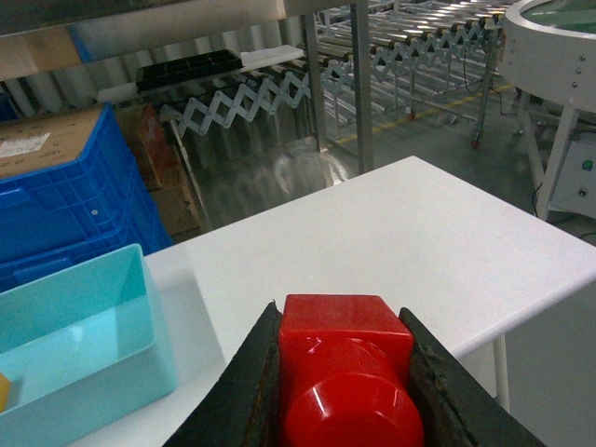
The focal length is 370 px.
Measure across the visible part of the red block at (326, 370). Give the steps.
Real size ≈ 2.9 cm
Endpoints: (280, 370), (408, 370)
Size in pixels = 408 - 280 = 128 px
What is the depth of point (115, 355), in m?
0.553
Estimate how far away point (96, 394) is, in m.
0.426
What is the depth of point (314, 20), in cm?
133.8
